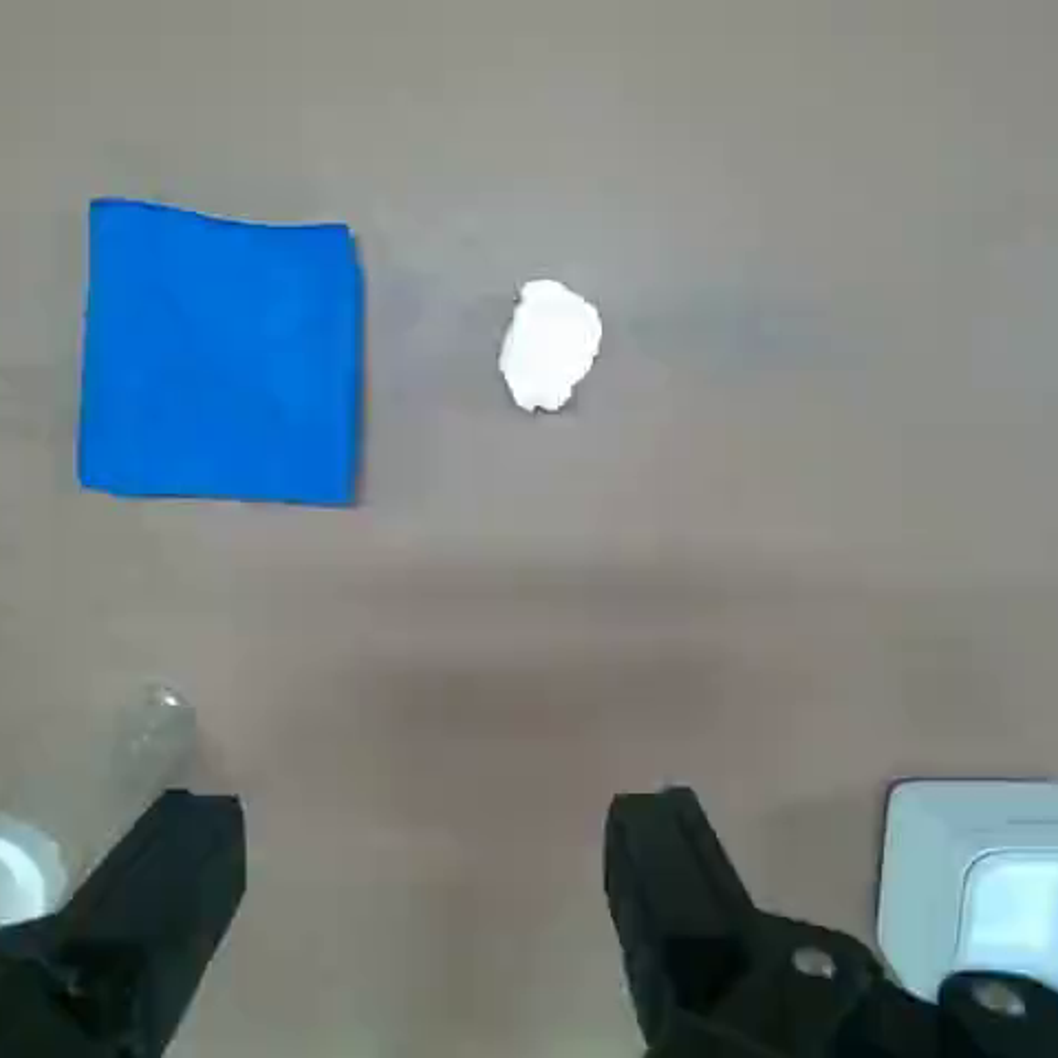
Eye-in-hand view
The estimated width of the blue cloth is 18.1 centimeters.
